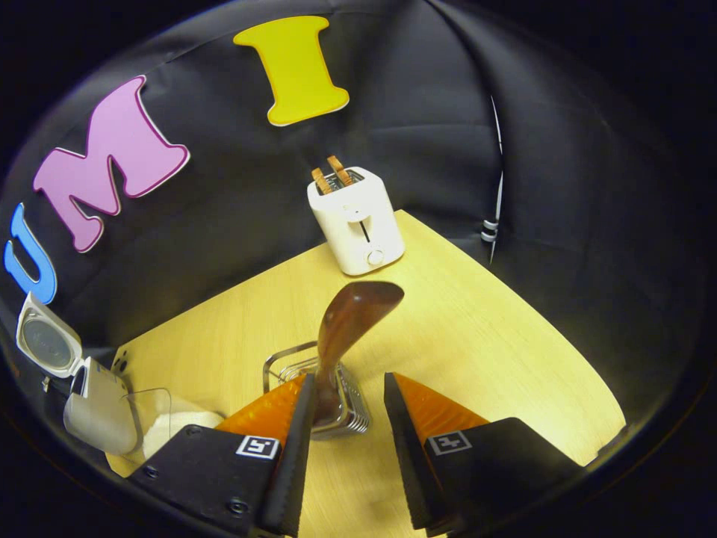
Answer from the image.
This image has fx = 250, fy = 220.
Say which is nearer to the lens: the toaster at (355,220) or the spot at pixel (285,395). the spot at pixel (285,395)
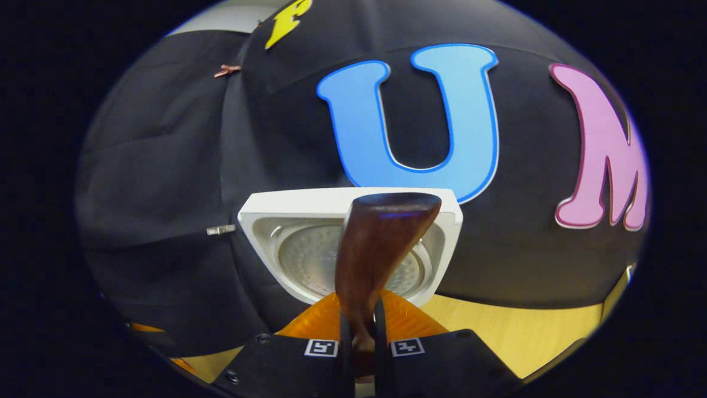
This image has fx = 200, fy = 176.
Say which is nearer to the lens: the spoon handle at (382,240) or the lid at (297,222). the spoon handle
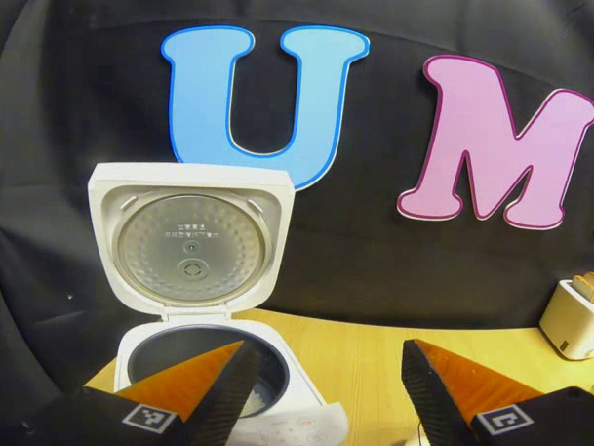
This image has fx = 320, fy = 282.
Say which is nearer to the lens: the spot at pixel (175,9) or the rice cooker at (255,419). the rice cooker at (255,419)
